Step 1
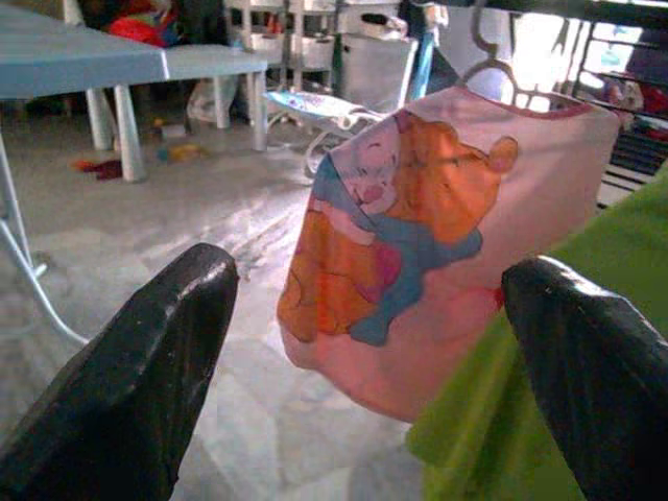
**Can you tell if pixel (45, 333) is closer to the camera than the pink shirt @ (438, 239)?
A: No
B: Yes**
A

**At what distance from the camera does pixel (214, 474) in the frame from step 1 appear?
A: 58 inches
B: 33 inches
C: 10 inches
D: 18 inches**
B

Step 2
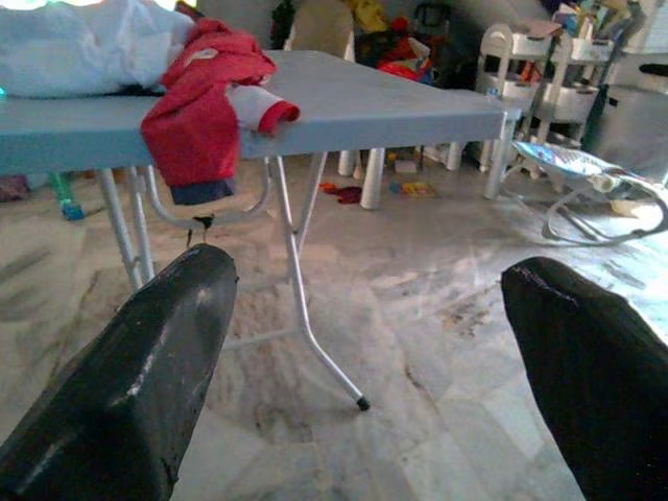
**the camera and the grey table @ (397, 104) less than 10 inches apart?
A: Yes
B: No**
B

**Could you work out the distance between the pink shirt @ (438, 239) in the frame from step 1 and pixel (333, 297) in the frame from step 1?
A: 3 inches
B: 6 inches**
B

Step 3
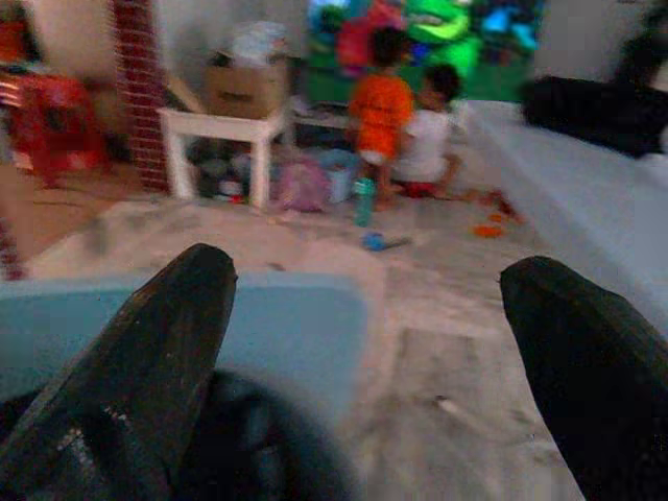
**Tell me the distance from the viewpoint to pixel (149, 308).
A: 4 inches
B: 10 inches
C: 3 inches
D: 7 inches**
C

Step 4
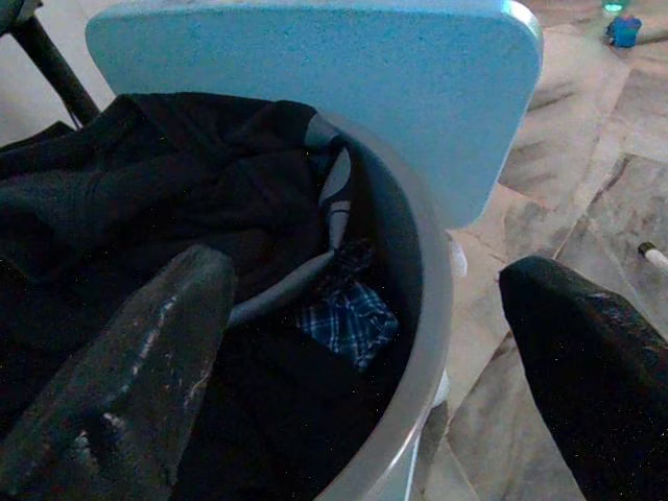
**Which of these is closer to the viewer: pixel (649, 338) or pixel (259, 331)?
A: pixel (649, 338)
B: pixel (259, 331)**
A

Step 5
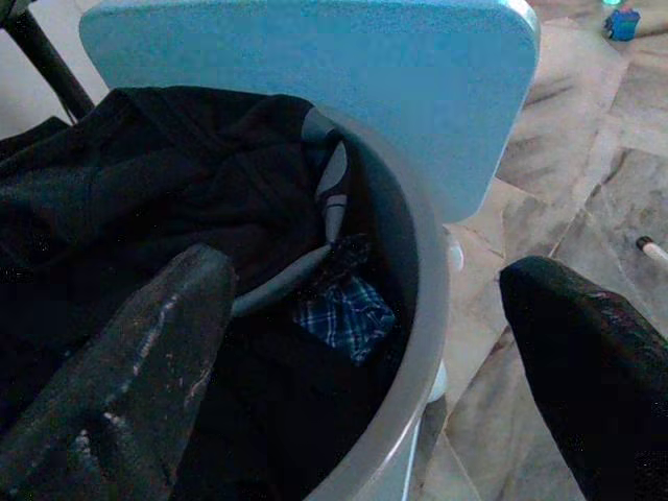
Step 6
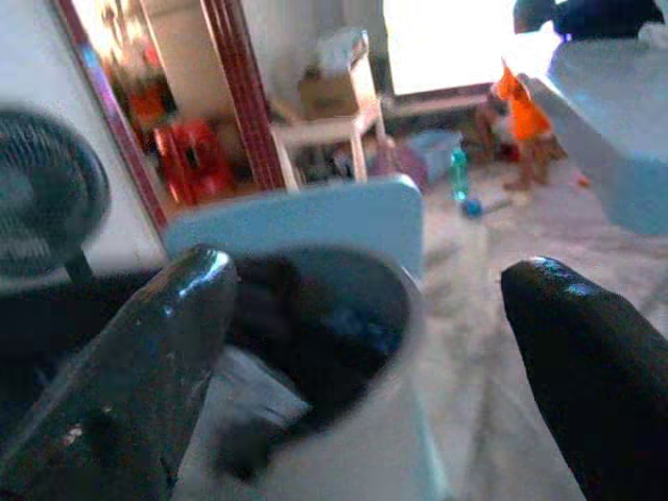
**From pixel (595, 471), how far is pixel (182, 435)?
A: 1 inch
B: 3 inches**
B

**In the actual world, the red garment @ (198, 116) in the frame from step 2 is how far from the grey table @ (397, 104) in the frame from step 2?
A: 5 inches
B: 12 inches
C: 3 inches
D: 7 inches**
B

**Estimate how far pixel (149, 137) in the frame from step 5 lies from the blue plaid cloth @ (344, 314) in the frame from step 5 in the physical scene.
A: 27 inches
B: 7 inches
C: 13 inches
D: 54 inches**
B

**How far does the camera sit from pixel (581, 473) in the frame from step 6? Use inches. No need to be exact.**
3 inches

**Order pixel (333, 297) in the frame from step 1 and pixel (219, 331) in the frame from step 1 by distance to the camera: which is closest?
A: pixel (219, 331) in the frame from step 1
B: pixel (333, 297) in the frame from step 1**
A

